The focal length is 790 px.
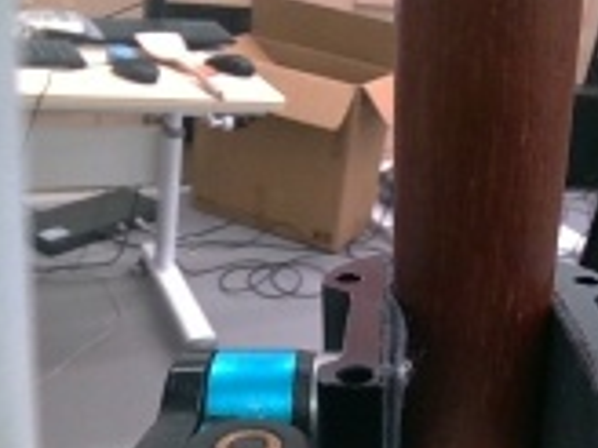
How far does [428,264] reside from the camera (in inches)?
3.51

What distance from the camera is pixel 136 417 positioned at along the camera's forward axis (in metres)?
1.63

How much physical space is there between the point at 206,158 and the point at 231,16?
1.490 ft

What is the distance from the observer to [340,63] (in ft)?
8.21

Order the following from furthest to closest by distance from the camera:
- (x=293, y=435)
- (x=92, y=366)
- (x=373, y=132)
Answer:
(x=373, y=132) → (x=92, y=366) → (x=293, y=435)

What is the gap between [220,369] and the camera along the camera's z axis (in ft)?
0.29

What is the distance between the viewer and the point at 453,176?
86 mm

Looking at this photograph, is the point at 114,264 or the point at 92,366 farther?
the point at 114,264

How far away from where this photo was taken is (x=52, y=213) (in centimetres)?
238.0

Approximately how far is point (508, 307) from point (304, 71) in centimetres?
244.5

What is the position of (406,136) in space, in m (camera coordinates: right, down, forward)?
(0.012, -0.010, 0.089)

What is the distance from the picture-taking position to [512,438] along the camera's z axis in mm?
93

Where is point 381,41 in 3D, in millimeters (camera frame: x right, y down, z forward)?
(264, -568, 2520)

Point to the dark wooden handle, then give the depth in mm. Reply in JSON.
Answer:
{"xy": [486, 216], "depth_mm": 86}

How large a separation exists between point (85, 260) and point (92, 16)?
26.57 inches

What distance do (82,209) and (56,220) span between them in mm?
107

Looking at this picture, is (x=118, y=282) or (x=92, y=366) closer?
(x=92, y=366)

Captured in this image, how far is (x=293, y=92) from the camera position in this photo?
2.24 meters
